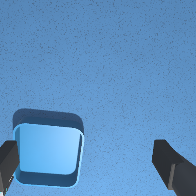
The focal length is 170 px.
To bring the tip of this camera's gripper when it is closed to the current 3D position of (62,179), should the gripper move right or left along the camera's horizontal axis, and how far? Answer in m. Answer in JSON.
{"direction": "left", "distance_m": 0.066}

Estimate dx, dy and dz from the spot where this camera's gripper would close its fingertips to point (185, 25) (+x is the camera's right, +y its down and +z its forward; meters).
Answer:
(0.151, -0.158, 0.160)

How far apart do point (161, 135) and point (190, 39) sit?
187 mm

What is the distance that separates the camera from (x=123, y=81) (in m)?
0.306

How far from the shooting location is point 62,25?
0.871ft

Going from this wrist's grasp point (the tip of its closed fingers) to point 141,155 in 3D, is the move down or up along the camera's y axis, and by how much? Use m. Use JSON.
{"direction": "down", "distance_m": 0.083}

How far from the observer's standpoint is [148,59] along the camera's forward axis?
298 millimetres

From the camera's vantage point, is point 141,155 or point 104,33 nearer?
point 104,33

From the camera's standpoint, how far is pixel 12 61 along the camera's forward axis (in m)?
0.275

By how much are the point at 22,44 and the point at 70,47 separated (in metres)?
0.079

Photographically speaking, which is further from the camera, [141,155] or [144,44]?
[141,155]

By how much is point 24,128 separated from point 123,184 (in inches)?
9.92

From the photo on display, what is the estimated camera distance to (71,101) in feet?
1.015

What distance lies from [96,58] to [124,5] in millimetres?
91

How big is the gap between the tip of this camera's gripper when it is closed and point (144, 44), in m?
0.226

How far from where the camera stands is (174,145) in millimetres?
363

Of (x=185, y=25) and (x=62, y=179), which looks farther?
(x=62, y=179)

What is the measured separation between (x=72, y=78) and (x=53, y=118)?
85 mm

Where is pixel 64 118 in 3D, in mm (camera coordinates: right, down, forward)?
(-65, 39, 319)

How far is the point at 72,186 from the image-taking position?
1.114 ft

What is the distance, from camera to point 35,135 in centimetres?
32.2

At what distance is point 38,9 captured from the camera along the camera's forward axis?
0.255 metres

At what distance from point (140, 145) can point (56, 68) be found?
0.230 metres

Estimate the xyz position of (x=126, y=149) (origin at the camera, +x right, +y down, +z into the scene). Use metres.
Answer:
(0.059, 0.107, 0.355)

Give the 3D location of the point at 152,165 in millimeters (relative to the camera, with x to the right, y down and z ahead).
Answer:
(117, 148, 375)
